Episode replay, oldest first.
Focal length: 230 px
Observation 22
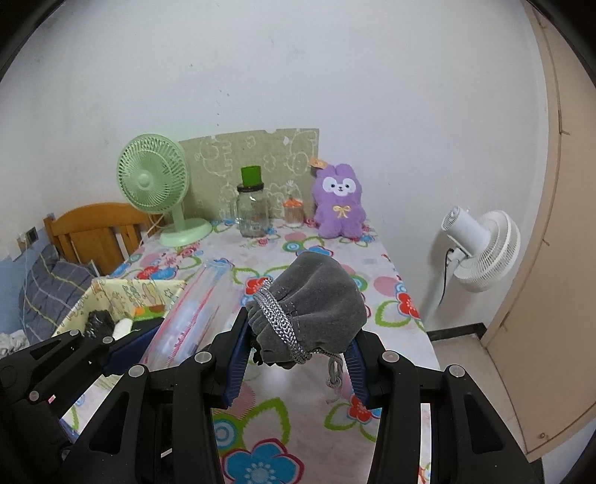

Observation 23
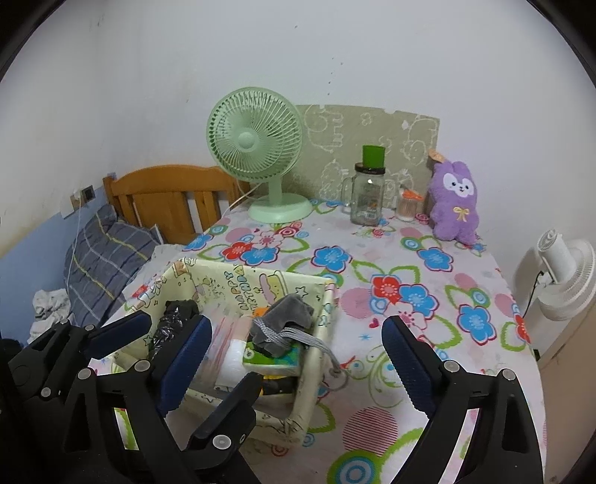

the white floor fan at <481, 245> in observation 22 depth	52.9 centimeters
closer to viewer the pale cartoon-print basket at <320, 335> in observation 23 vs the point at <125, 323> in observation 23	the point at <125, 323> in observation 23
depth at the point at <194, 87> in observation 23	56.8 centimeters
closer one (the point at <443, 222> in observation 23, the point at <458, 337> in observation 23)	the point at <458, 337> in observation 23
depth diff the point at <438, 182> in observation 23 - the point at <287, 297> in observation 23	28.0 centimeters
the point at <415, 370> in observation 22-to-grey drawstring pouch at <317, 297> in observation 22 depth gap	3.3 centimeters
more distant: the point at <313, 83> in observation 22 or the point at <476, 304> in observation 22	the point at <476, 304> in observation 22
